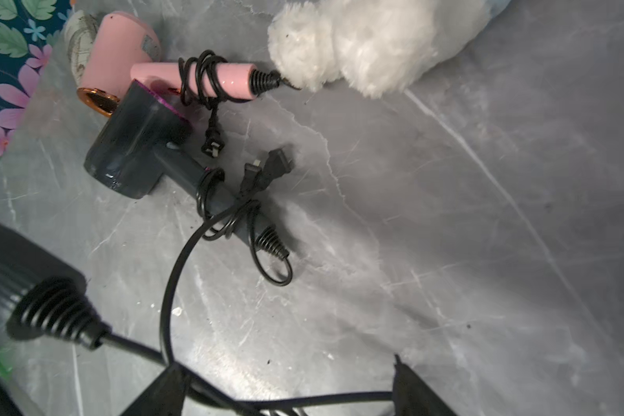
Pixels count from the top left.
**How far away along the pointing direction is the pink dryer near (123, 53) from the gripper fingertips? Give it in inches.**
12.6 in

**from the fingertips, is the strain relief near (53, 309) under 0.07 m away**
no

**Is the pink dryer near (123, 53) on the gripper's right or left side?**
left

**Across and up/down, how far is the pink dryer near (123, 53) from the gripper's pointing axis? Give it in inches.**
left by 7.8 in and up by 4.9 in

